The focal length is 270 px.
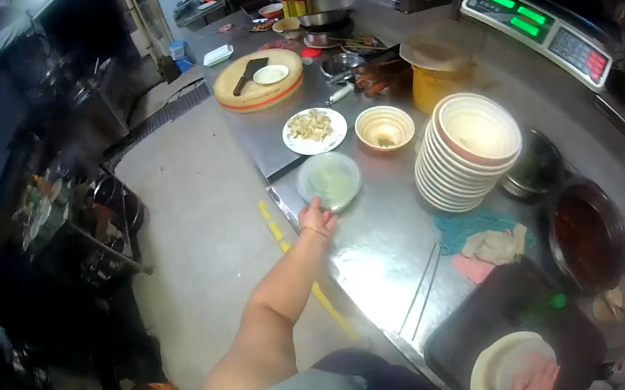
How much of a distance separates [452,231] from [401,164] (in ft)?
0.872

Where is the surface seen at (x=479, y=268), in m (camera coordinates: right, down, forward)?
(0.432, 0.208, 0.594)

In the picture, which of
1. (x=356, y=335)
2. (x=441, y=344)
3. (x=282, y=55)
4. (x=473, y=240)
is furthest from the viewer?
(x=356, y=335)

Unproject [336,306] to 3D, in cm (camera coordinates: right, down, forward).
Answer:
(10.8, 56.9, 127.8)

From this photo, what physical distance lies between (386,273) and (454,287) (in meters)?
0.183

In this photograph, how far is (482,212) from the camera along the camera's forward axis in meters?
0.664

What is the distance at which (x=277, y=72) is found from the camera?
100.4 cm

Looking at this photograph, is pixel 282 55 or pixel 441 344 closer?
pixel 441 344

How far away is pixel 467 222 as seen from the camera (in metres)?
0.657

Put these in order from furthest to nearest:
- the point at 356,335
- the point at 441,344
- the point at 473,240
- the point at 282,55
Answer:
the point at 356,335, the point at 282,55, the point at 473,240, the point at 441,344

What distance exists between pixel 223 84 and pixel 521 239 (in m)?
1.229

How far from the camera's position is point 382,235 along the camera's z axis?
70.1 centimetres

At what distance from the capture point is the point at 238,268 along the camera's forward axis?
1526mm

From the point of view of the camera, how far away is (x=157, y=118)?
2.504 meters

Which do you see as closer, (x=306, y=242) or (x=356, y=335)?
(x=306, y=242)

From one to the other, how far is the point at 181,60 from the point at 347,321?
336.8cm

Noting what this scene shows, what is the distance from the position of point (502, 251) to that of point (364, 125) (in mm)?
571

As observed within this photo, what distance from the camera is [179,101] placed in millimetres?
2623

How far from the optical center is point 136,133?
2.496 meters

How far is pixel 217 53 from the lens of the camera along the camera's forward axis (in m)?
1.274

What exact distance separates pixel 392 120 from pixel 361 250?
0.430 metres

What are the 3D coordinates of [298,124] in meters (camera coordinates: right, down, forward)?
(-0.050, -0.241, 0.900)

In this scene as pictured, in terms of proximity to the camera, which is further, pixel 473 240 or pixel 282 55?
pixel 282 55
